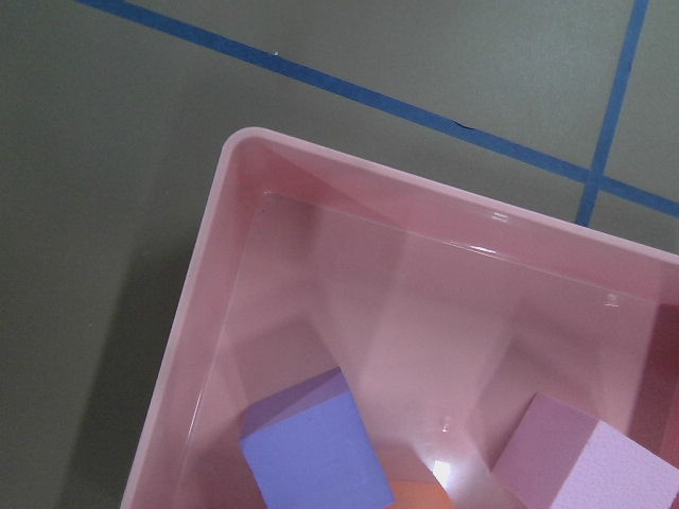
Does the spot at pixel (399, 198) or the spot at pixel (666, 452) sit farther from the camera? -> The spot at pixel (666, 452)
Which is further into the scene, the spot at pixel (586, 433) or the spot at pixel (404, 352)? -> The spot at pixel (404, 352)
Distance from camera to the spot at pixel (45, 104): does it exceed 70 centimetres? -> No
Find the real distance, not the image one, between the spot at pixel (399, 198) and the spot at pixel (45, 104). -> 22.3 centimetres
